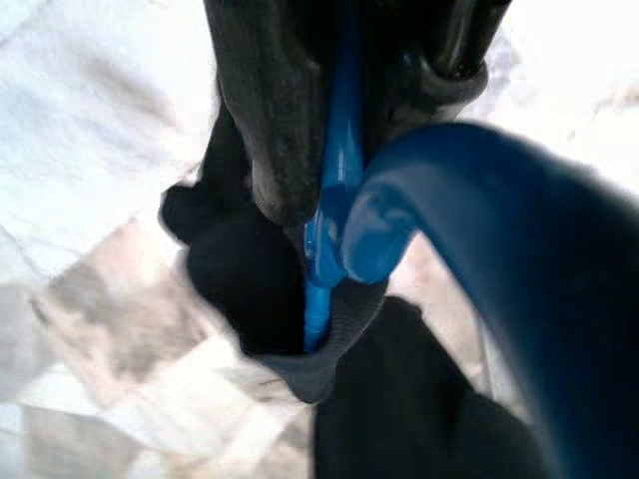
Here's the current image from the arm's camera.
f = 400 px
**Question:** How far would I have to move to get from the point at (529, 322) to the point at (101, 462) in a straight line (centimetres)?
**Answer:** 124.3 centimetres

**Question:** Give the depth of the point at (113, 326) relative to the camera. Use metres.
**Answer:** 0.836 metres

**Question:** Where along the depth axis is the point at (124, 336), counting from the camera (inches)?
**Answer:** 33.4 inches

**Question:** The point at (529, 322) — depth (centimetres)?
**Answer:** 5.1 centimetres

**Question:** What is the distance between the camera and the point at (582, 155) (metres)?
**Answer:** 0.826 metres

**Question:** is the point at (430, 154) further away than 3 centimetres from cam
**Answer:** yes

